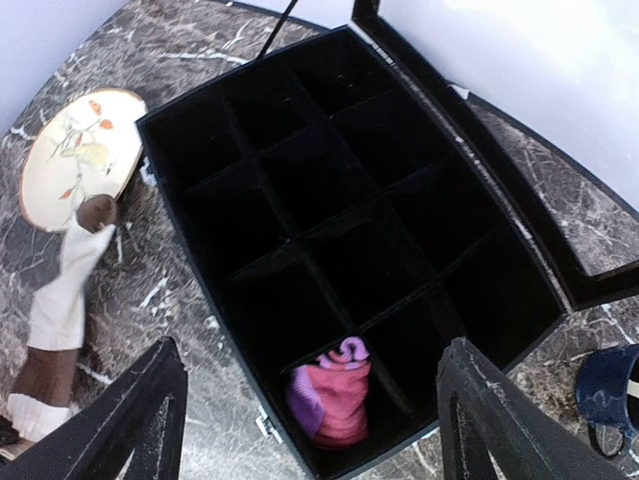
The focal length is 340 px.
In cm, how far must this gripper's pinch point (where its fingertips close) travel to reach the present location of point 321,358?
16.9

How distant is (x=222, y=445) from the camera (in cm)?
27.1

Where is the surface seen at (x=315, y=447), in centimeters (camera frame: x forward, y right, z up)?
(23.2, 0.4, -15.9)

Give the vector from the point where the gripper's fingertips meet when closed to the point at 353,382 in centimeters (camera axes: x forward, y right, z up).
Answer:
(16.0, 3.2, -7.6)

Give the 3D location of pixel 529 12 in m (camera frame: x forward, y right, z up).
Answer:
(0.237, 0.217, 0.225)

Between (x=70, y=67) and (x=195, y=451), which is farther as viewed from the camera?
(x=70, y=67)

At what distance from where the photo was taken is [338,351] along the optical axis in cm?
24.3

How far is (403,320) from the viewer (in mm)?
297

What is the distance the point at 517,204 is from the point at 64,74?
645mm

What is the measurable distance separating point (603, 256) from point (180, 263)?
0.48 meters

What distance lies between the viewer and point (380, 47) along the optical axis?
0.30m

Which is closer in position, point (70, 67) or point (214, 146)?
point (214, 146)

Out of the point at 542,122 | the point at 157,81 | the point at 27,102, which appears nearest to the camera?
the point at 542,122

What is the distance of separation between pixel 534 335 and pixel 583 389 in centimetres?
13.5

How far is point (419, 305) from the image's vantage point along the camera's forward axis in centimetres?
29.8

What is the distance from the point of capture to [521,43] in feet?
0.90

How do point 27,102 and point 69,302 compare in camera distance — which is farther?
point 27,102

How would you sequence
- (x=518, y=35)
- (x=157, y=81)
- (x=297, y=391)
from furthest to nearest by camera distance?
(x=157, y=81), (x=518, y=35), (x=297, y=391)

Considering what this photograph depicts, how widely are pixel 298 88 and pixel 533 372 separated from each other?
0.37 metres

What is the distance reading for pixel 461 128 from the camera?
0.26 m

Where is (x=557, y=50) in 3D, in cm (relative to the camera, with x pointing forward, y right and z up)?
(25.2, 25.7, 19.7)

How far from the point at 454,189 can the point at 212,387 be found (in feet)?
0.95

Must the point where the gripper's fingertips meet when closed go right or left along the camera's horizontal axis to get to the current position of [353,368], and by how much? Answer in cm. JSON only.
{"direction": "right", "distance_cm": 3.1}

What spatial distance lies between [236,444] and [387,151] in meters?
0.33

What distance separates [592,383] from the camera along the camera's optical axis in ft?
0.79

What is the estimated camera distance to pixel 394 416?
25.0cm

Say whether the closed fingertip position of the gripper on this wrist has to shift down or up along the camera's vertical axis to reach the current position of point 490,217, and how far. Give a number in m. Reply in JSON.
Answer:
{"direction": "up", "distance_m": 0.050}
